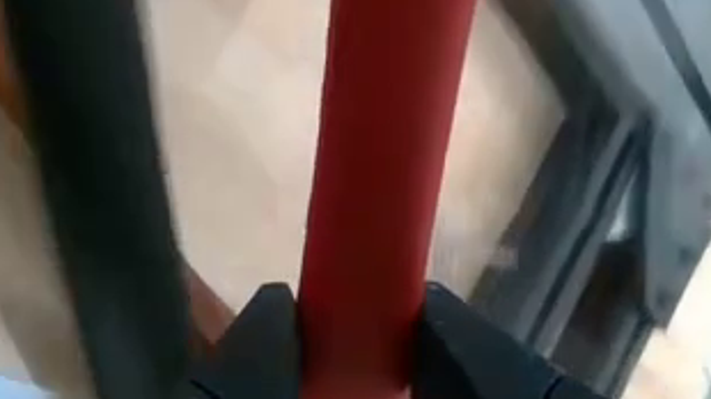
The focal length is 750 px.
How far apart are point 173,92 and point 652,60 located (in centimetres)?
17.8

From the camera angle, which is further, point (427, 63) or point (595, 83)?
point (595, 83)

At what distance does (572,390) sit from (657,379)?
10.52 inches

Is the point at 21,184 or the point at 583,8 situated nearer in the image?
the point at 21,184

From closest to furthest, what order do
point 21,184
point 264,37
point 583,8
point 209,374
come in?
point 209,374 < point 21,184 < point 264,37 < point 583,8

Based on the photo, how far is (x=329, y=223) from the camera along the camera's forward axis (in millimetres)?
89

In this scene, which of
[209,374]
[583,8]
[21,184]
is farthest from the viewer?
[583,8]

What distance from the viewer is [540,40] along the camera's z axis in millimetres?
242

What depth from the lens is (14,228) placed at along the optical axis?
0.142 meters

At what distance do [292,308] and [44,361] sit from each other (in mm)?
80

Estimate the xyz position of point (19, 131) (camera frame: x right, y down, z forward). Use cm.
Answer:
(-6.5, -1.3, 14.0)

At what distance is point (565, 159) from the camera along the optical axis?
253 mm

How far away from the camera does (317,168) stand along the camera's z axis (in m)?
0.089

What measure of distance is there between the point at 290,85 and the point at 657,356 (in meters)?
0.212

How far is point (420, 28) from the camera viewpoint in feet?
0.255

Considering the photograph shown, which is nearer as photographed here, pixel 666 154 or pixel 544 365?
pixel 544 365

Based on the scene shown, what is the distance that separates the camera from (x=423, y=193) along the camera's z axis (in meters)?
0.089

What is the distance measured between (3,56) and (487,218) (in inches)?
5.95

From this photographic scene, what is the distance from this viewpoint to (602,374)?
0.846 ft

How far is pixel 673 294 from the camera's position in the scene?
0.275 meters

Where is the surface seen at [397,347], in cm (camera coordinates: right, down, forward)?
(0.5, 1.9, 9.6)

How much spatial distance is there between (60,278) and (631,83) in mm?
194

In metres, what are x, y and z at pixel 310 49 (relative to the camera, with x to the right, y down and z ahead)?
(-0.011, -0.037, 0.184)
